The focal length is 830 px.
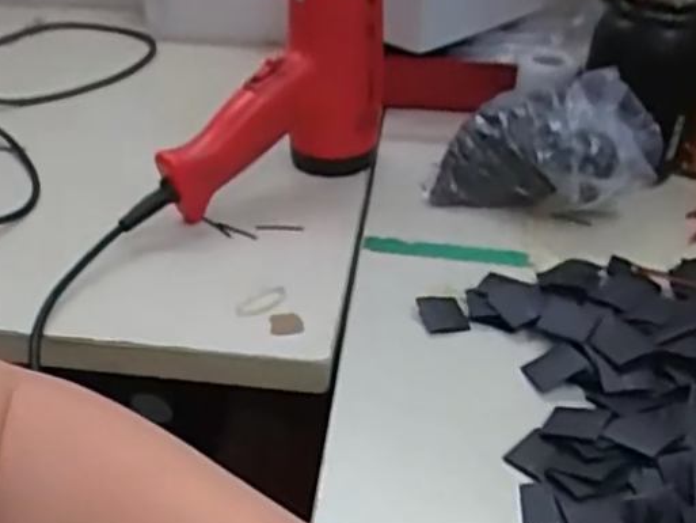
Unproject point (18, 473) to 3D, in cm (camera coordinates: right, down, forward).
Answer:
(-12.7, 8.2, 30.7)

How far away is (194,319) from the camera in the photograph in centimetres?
51.0

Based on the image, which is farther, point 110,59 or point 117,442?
point 110,59

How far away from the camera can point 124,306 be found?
0.511m

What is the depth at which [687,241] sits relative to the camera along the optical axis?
1.981 ft

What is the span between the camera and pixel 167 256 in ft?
1.868

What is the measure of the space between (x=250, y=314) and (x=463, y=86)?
0.341 meters

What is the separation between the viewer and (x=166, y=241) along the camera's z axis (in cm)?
58.9

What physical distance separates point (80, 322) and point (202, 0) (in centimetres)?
48.4

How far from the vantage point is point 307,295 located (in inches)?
20.82

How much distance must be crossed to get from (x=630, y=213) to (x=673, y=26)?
0.139 meters

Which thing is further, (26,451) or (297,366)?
(297,366)

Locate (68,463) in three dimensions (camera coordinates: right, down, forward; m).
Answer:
(-0.107, 0.077, 0.304)

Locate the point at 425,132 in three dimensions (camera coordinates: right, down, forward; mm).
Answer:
(66, -110, 742)

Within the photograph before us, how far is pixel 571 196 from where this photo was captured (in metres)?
0.599

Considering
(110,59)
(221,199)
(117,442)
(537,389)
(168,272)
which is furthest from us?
(110,59)

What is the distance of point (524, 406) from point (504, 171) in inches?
7.69

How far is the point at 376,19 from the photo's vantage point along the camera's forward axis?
61.5cm

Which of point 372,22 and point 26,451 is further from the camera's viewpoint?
point 372,22

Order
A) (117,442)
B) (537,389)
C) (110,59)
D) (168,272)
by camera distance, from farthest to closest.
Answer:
1. (110,59)
2. (168,272)
3. (537,389)
4. (117,442)

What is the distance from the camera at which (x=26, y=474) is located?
306 millimetres

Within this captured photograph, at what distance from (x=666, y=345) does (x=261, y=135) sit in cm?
31.4

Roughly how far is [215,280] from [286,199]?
11.6cm
